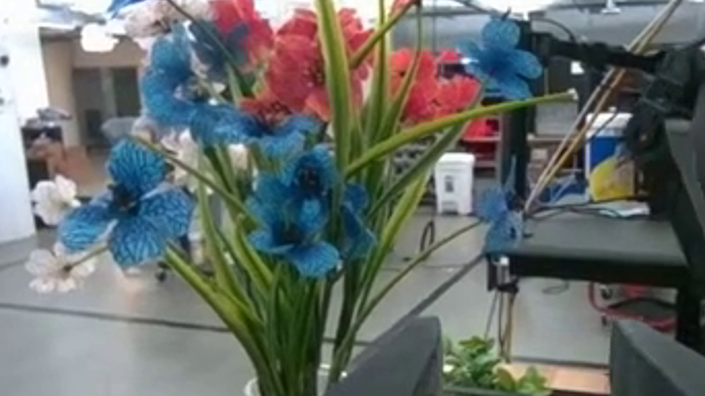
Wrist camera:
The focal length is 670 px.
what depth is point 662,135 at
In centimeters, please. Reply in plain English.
Seen from the camera, point 662,135 lies at a depth of 70.5 centimeters.

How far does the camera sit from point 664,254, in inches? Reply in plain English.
Point 664,254 appears at a camera distance of 33.7 inches.

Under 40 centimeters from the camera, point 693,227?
No.

